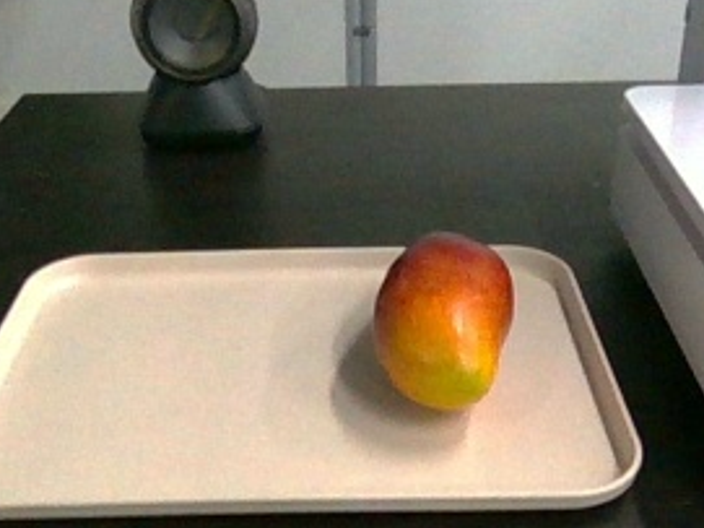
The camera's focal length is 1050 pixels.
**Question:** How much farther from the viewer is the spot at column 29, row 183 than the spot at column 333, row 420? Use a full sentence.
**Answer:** Relative to the camera, the spot at column 29, row 183 is deeper than the spot at column 333, row 420 by 258 millimeters.

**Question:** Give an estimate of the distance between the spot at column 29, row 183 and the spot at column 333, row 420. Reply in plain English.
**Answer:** Straight-line distance, the spot at column 29, row 183 to the spot at column 333, row 420: 359 millimeters.

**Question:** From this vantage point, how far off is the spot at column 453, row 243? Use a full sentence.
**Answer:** The camera sees the spot at column 453, row 243 at a depth of 506 millimeters.

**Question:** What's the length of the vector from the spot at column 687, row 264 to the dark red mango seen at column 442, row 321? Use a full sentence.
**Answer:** Measured point to point, the spot at column 687, row 264 and the dark red mango seen at column 442, row 321 are 119 millimeters apart.

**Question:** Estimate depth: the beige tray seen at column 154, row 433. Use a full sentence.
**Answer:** From where the picture was taken, the beige tray seen at column 154, row 433 is about 470 millimeters away.

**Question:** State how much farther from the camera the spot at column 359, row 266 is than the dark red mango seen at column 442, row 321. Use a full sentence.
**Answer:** Behind the dark red mango seen at column 442, row 321, at a greater camera distance, sits the spot at column 359, row 266, by 147 millimeters.

